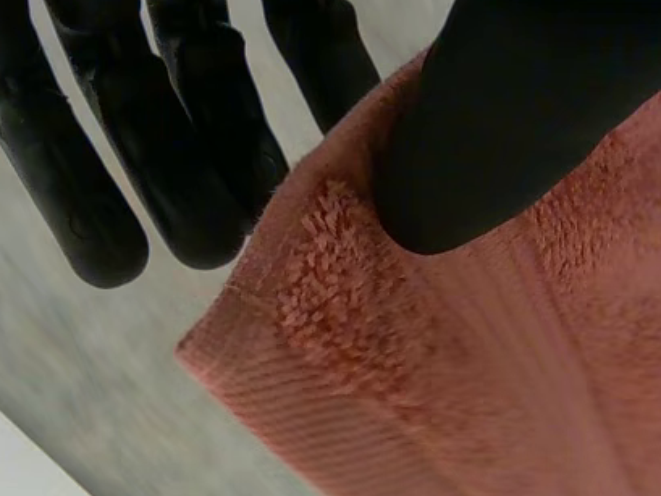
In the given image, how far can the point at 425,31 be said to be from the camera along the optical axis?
2.497ft

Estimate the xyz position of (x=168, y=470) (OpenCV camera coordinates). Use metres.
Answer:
(-0.183, 0.252, 0.694)

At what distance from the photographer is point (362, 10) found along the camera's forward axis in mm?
746

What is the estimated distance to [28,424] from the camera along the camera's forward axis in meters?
0.658

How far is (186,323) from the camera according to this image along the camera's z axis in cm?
69.8

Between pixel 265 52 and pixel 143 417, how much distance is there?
42.6cm

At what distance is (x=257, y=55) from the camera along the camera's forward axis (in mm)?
698

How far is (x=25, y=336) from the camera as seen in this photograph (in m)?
0.656

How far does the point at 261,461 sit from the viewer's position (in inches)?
28.18

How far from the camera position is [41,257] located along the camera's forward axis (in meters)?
0.658

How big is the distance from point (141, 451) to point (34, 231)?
10.60 inches

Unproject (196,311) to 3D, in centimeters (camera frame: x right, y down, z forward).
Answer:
(-15.1, 7.1, 70.0)

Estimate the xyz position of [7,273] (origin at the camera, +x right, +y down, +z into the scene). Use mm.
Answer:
(-346, 27, 651)

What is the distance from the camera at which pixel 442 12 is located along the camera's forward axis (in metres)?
0.762
